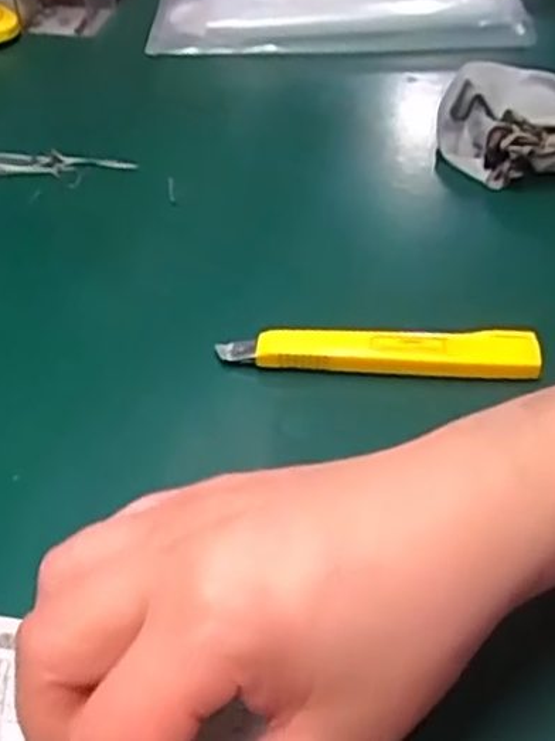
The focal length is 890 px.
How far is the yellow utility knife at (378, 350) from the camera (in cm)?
36.3
